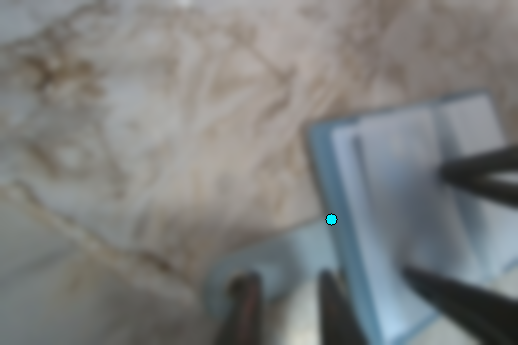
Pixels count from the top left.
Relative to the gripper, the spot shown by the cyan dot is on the right.
